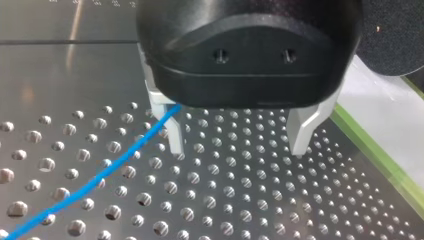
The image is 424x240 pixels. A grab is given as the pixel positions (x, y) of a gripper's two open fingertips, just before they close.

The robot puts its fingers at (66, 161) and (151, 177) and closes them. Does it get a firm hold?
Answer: No

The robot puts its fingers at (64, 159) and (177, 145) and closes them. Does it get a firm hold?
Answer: Yes

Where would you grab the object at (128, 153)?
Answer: [[88, 159], [123, 188]]

